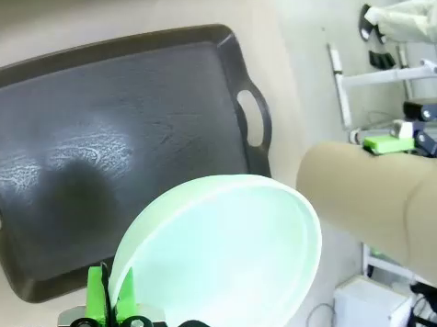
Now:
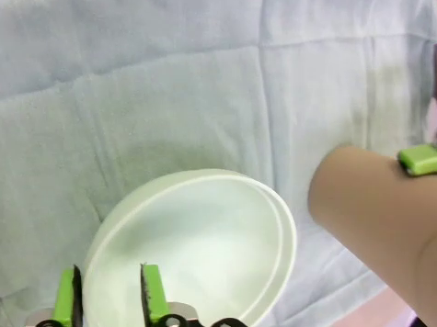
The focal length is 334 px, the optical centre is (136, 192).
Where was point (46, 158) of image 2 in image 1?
[15, 136]
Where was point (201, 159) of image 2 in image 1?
[85, 135]
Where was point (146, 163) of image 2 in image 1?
[59, 137]
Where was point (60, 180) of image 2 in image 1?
[21, 146]
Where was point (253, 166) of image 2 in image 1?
[114, 138]
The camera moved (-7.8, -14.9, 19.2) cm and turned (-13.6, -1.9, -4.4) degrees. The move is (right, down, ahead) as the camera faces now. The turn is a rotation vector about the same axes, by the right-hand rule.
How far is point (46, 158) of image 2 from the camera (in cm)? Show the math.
Match in image 1: (15, 136)
Lens distortion: too large to triangulate
Estimated depth ≈ 16.9 cm
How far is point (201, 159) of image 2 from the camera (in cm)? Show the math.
Match in image 1: (85, 135)
Lens distortion: small
Corrected for the turn = (85, 135) rotated by (13.6, 1.9, 4.4) degrees = (101, 45)
Parallax in y = 45 − 159 = -114 px
Pixels from centre = 45 − 192 = -147 px
Depth = (focal length × move down − pixels from centre × move ahead) ÷ parallax = (334 × (-14.9) − (-147) × 19.2) ÷ (-114) = (-4976.6 − (-2822.4)) ÷ (-114) = -2154.2 ÷ (-114) = 18.9 cm
